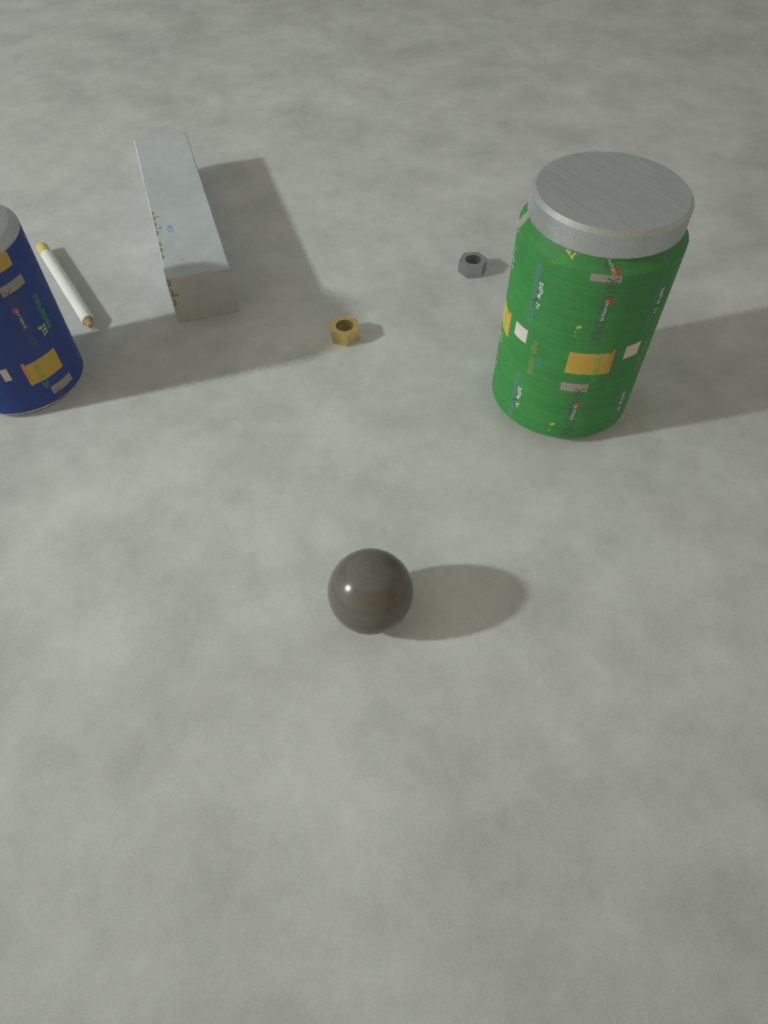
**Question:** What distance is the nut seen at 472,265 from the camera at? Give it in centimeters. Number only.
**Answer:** 52.4

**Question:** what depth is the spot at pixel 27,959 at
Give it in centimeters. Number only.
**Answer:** 26.8

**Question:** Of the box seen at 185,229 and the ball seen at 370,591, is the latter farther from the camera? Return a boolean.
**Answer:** False

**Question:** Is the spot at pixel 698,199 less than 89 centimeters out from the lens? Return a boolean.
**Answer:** True

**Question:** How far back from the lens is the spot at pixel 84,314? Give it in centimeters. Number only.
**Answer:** 49.3

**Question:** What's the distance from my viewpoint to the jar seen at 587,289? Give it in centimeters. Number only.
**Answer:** 34.0

